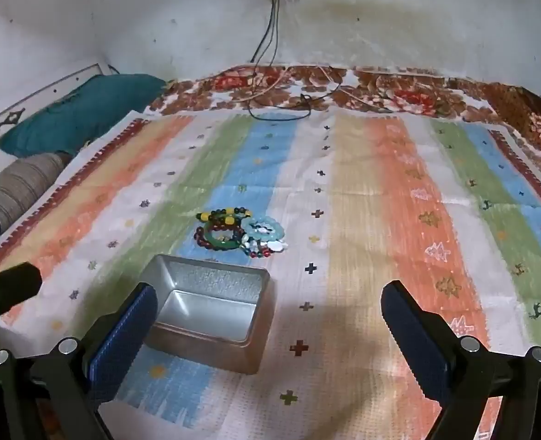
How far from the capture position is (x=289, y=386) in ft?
0.791

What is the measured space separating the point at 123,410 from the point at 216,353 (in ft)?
0.411

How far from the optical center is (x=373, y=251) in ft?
1.242

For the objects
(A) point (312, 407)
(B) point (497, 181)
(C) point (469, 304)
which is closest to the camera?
(A) point (312, 407)

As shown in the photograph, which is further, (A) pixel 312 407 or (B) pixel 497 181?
(B) pixel 497 181

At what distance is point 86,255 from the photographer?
407mm

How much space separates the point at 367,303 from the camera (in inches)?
12.28

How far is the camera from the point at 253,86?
3.218 ft

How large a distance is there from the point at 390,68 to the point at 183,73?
0.871m

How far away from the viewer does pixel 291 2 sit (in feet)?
2.709

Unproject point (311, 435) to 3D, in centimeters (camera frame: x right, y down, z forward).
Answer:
(3.5, 19.1, 19.6)

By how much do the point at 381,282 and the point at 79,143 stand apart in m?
0.900

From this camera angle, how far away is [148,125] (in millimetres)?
869

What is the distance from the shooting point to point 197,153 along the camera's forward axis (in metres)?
0.657

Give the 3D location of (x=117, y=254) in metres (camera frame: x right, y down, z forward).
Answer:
(-0.244, 0.057, 0.406)

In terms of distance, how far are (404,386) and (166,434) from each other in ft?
0.768

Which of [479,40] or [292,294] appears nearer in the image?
[292,294]

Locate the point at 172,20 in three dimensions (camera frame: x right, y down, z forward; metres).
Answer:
(-0.425, -0.844, 0.940)

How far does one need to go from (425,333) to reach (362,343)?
0.224 meters

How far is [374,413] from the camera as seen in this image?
0.205m

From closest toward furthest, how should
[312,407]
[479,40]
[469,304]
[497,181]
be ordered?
[312,407]
[469,304]
[497,181]
[479,40]

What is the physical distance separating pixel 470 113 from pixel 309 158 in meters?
0.634

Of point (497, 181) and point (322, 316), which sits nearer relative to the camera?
point (322, 316)
